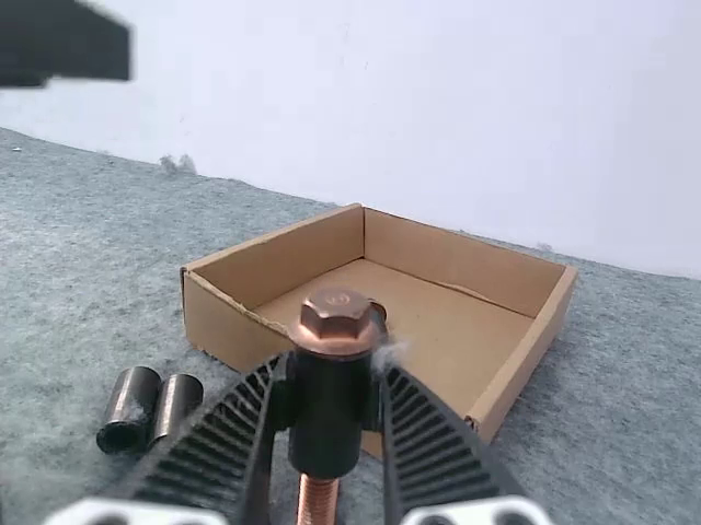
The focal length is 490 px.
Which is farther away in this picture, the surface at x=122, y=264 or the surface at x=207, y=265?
the surface at x=122, y=264

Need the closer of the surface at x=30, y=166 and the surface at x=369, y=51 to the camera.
the surface at x=369, y=51

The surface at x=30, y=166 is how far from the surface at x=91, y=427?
40.4cm

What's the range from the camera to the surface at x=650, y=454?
21.5cm

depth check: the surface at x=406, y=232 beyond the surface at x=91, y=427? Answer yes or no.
yes

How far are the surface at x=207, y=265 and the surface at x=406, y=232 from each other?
13.7cm

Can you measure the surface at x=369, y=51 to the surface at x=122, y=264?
25.5cm

